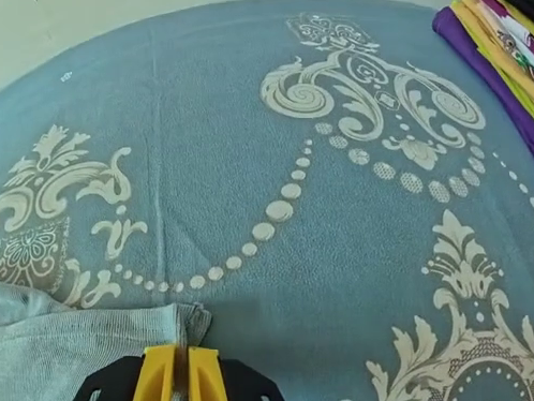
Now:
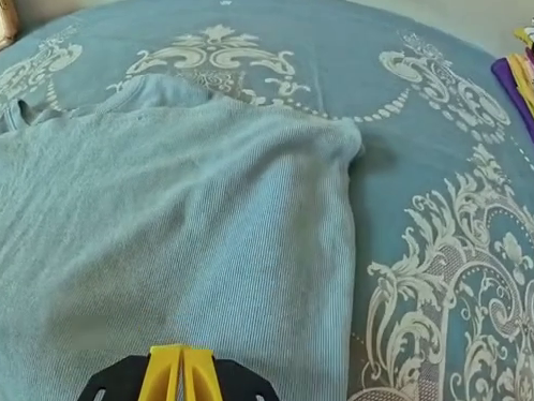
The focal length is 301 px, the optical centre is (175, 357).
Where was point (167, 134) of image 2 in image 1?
out of view
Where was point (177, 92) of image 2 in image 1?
out of view
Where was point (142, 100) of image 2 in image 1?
out of view
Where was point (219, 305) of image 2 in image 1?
out of view
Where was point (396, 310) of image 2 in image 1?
out of view
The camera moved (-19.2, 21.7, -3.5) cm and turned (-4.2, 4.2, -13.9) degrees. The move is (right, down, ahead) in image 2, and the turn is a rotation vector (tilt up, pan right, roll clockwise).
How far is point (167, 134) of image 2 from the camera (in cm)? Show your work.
Same point in image 1: out of view, so can't triangulate
Depth ≈ 29.8 cm
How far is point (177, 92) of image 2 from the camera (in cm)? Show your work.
Same point in image 1: out of view, so can't triangulate
Depth ≈ 29.9 cm
